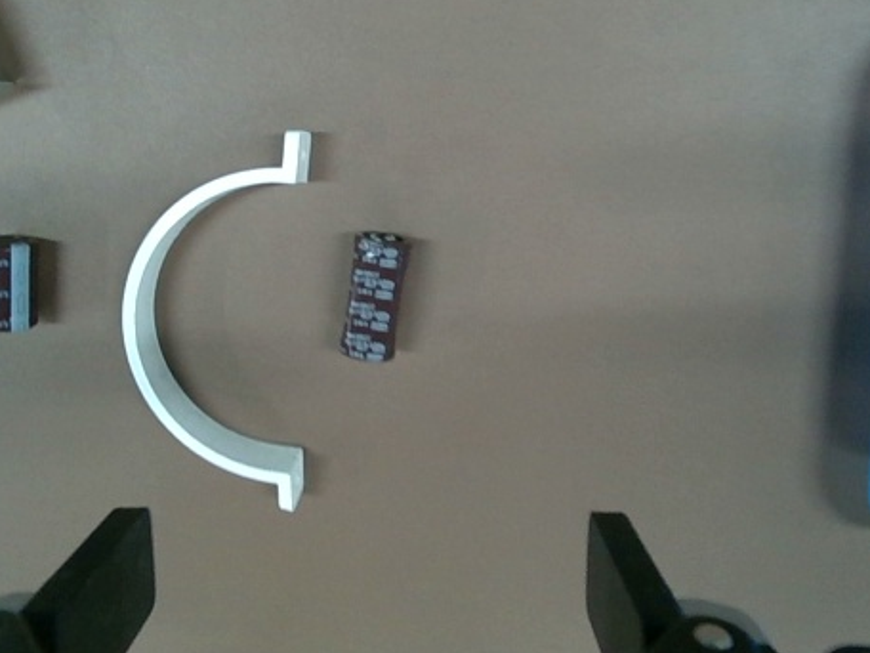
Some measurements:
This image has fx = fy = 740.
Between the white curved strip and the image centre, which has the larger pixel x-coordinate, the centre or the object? the centre
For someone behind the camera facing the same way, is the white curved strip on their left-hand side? yes
